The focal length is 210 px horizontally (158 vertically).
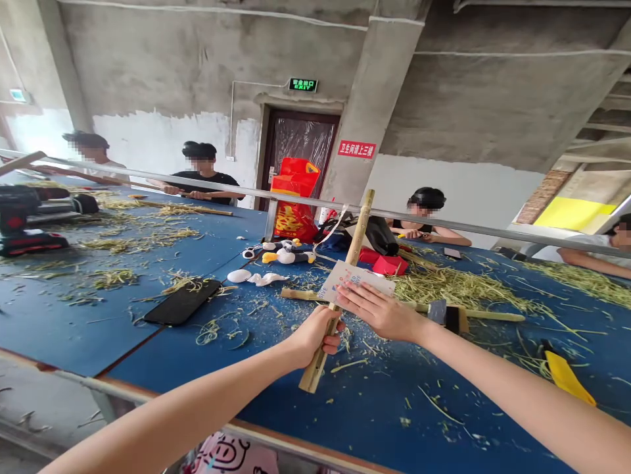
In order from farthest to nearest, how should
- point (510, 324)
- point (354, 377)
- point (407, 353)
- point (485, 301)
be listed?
1. point (485, 301)
2. point (510, 324)
3. point (407, 353)
4. point (354, 377)

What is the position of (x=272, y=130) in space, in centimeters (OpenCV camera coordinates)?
(-58.1, -190.4, 275.3)

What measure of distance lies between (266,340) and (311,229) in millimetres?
580

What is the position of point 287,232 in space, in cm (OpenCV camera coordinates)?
(-12.0, -2.3, 89.1)

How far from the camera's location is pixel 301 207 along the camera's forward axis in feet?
2.512

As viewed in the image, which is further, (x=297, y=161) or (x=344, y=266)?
(x=297, y=161)

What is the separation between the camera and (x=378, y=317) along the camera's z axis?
366 millimetres

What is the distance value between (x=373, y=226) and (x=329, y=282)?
1.423 ft

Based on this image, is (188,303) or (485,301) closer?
(188,303)

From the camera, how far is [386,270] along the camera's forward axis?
0.676 meters

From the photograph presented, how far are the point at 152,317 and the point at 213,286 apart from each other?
0.435ft

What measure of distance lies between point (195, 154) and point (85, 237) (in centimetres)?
106.0

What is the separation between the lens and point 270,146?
280.6 cm

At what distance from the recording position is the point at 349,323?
45.8 cm

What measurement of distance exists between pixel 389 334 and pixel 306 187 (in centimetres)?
65.3

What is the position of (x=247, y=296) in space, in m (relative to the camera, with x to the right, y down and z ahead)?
(-0.163, 0.190, 0.493)

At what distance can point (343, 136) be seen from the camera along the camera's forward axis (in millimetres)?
2331

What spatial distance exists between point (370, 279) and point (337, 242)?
0.443m

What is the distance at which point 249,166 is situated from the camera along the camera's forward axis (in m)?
2.894

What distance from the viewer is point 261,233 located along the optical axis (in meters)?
0.931

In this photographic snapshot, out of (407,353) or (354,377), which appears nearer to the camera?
(354,377)

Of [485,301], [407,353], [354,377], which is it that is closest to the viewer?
[354,377]

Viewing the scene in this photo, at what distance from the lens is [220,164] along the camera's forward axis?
9.794 feet
